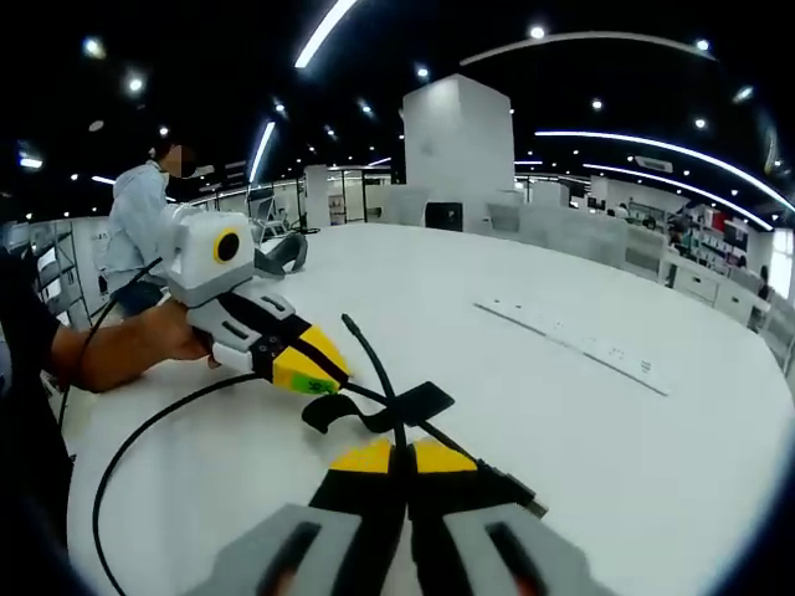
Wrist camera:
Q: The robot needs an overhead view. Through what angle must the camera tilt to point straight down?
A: 69°
